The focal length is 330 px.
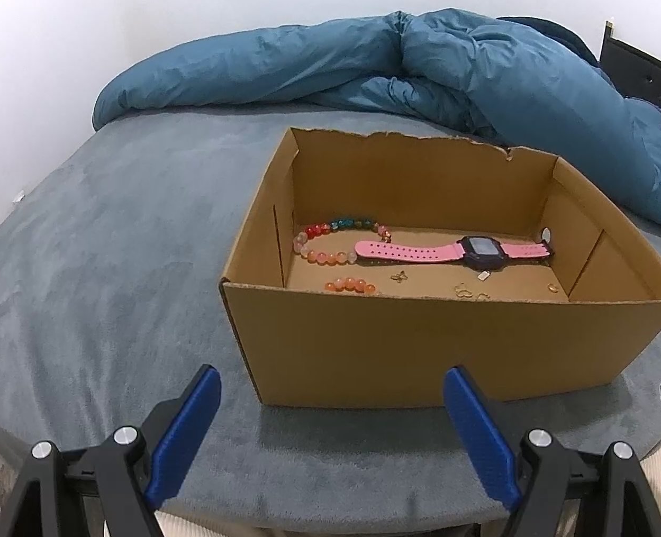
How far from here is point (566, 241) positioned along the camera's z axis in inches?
10.87

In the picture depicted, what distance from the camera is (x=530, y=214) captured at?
323 mm

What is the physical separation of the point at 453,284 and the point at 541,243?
139mm

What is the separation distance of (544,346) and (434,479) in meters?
0.10

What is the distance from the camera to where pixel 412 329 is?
5.29 inches

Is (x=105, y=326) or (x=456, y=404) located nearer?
(x=456, y=404)

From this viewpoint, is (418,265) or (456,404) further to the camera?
(418,265)

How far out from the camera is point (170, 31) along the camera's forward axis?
4.539 ft

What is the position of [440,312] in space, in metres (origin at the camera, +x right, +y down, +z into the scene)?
(0.045, 0.017, 0.126)

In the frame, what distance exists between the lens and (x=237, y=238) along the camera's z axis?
0.476 ft

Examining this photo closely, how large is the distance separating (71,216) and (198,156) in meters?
0.23

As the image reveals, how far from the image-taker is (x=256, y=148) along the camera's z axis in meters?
0.51

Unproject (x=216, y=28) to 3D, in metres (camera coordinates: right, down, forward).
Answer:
(-0.649, -1.402, 1.417)

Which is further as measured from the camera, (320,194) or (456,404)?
(320,194)

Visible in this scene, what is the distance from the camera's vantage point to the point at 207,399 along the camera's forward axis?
0.10 metres

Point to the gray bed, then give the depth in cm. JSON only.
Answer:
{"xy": [80, 259], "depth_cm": 29.7}

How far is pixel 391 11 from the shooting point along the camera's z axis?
4.522 feet

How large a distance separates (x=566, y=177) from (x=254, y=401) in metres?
0.36
